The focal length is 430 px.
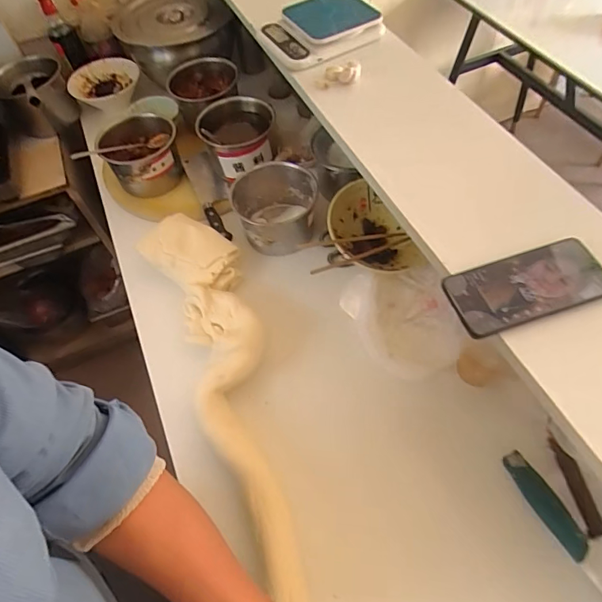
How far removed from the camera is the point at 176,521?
0.365 m

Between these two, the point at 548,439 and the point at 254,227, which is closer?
the point at 548,439

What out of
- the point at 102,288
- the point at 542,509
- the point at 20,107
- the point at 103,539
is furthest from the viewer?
the point at 102,288

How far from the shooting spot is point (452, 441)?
0.637 m

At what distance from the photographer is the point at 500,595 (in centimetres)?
56.3

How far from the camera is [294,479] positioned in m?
0.668

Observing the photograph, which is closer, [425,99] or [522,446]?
[522,446]

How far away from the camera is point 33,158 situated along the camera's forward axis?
1.012m

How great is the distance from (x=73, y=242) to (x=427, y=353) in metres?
0.882

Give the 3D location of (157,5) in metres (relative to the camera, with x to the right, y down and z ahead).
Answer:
(-0.318, -0.657, 0.950)

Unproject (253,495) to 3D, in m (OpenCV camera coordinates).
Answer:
(-0.063, 0.259, 0.568)

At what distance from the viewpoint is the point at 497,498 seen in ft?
1.979

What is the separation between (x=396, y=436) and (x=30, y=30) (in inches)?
46.02

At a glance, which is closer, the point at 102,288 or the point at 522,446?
the point at 522,446

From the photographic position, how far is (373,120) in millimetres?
724

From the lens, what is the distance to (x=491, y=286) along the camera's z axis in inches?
17.68

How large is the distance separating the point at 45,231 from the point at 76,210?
8.4cm

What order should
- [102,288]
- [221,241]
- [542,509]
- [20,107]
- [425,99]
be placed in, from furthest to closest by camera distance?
[102,288]
[20,107]
[221,241]
[425,99]
[542,509]

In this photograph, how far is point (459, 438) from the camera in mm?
633

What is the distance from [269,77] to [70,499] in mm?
996

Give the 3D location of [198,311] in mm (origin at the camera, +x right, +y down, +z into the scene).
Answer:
(-173, 17, 718)

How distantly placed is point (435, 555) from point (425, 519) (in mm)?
47

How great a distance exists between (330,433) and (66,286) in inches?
44.52
